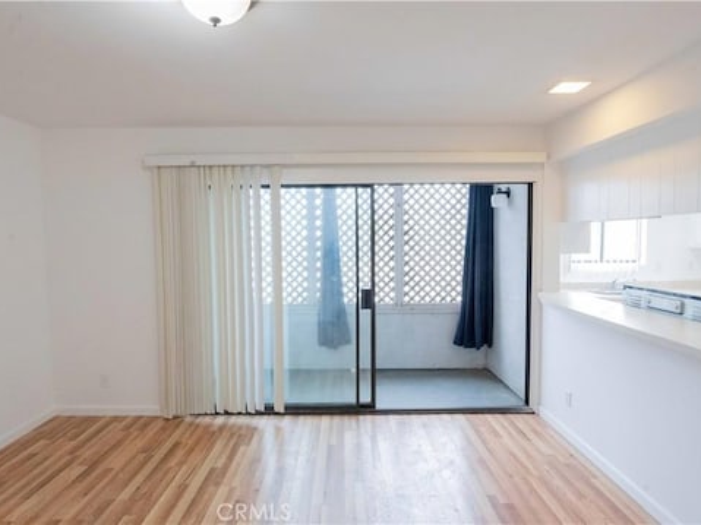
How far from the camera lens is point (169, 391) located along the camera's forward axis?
3.60 meters

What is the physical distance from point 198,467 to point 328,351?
1390mm

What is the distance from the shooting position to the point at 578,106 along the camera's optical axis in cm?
305

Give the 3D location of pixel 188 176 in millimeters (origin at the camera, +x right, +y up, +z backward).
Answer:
(-1324, 702, -3525)

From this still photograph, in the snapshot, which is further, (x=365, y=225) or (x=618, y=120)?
(x=365, y=225)

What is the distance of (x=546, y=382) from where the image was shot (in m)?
3.58

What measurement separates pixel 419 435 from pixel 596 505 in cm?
121

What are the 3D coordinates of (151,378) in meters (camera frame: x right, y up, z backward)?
(-1.68, -0.97, -3.65)

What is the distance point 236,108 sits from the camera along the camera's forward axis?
3.06 m

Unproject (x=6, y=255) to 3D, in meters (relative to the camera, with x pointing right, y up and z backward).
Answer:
(-2.54, 0.05, -3.19)

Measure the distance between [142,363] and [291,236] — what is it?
165cm

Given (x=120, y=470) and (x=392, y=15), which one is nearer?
(x=392, y=15)

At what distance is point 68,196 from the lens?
141 inches

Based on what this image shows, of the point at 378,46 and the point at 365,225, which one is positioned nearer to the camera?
the point at 378,46

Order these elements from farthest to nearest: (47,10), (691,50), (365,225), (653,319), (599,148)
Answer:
1. (365,225)
2. (599,148)
3. (653,319)
4. (691,50)
5. (47,10)

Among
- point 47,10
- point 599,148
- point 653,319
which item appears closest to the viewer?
point 47,10

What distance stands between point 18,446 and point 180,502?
1590 millimetres

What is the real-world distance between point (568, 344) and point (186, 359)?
300 centimetres

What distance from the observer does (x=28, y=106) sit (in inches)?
115

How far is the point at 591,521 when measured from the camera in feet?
7.40

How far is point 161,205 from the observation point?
3512 mm

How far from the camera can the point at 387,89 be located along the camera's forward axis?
105 inches

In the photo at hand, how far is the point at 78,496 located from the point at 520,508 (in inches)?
98.4
